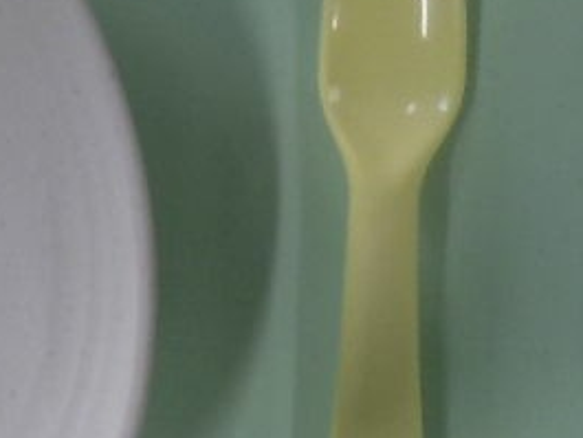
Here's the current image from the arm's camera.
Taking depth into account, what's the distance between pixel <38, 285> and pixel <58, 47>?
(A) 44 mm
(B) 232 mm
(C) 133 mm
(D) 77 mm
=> A
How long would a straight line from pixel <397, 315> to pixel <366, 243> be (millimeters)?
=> 14 mm.
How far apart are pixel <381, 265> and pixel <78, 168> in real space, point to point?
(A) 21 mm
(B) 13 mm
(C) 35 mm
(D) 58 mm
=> D
